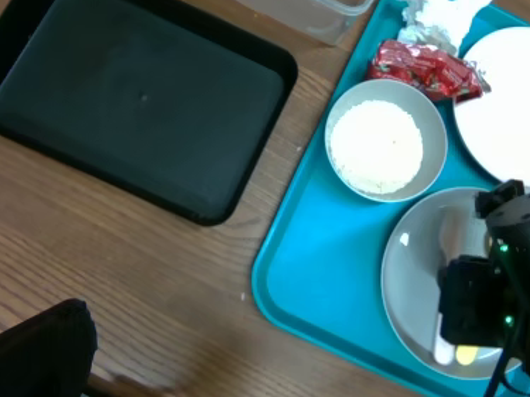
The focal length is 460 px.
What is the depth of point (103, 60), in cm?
45.9
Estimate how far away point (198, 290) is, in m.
0.436
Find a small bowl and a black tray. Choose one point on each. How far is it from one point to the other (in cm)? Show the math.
Small bowl: at (387, 91), depth ≈ 45.9 cm
Black tray: at (110, 76), depth ≈ 45.7 cm
Offset in the image plane ≈ 27.7 cm
Depth offset = 45.9 - 45.7 = 0.2 cm
Straight-line distance = √(offset in the image plane² + depth offset²) = √(27.7² + 0.2²) = 27.7 cm
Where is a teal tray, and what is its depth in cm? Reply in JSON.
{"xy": [315, 274], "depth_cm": 45.1}
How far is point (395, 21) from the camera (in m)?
0.507
